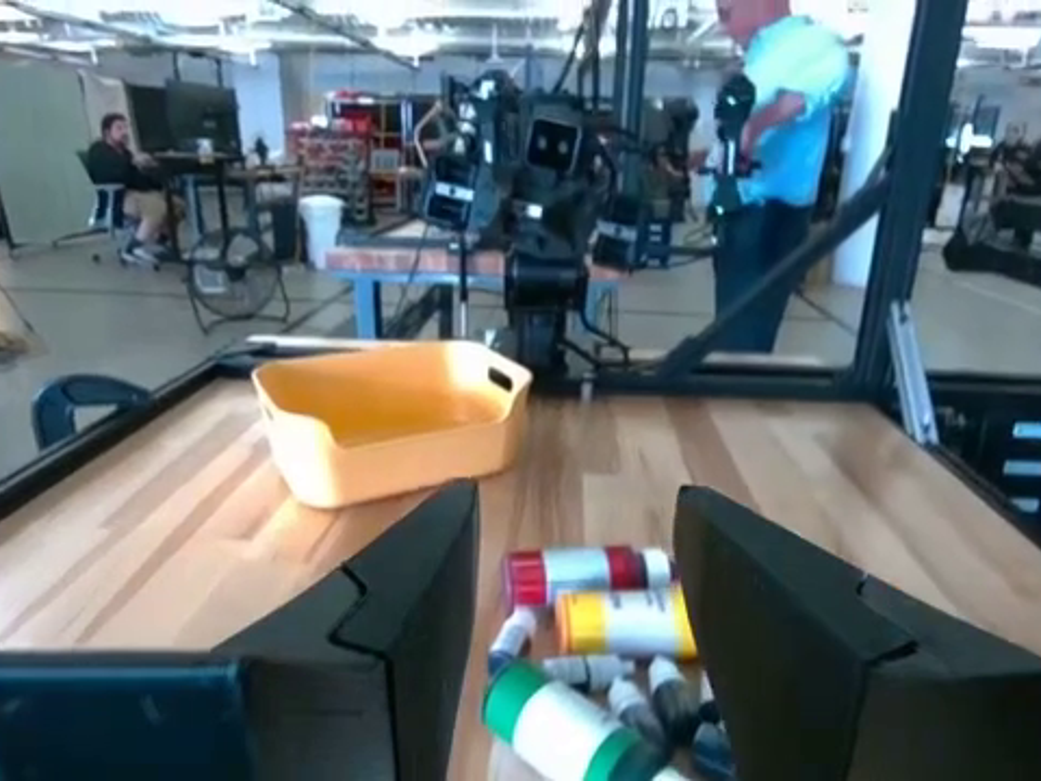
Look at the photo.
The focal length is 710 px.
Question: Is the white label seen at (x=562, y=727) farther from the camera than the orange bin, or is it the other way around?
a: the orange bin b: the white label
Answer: a: the orange bin

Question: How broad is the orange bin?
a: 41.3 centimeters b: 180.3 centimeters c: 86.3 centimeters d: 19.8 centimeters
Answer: d: 19.8 centimeters

